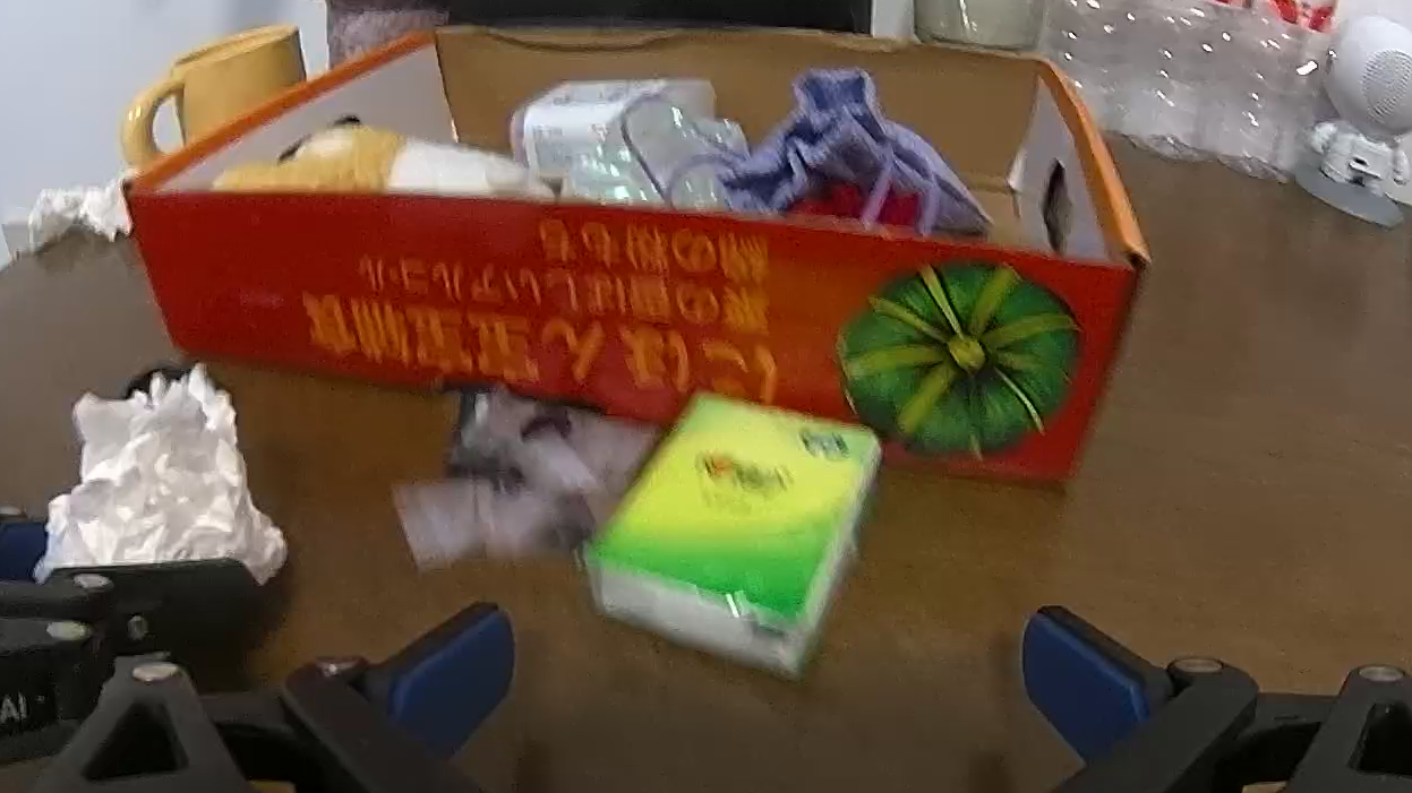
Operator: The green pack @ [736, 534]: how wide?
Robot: about 5.2 cm
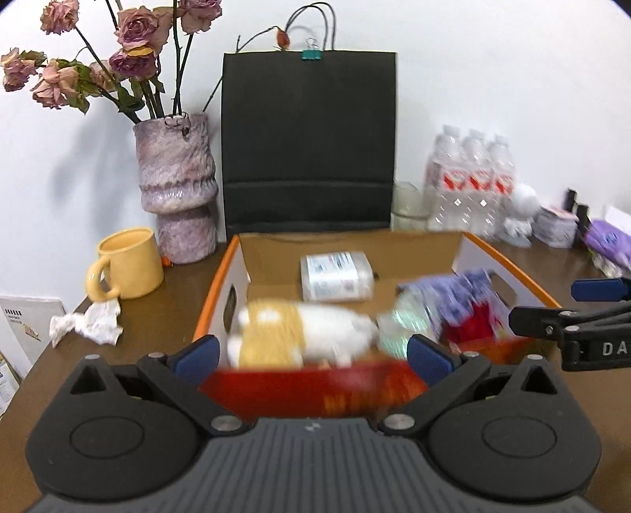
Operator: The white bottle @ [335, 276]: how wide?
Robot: about 8.4 cm
